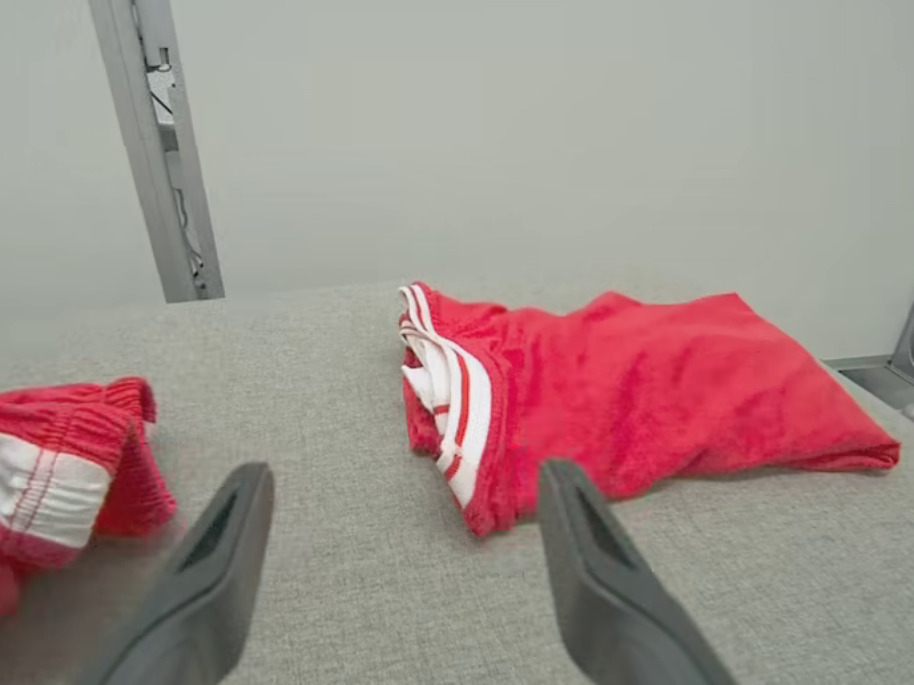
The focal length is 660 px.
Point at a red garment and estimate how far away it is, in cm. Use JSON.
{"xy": [659, 391], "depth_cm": 28.7}
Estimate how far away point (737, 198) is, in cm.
80.1
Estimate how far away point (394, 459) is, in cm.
28.7
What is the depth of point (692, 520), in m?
0.259
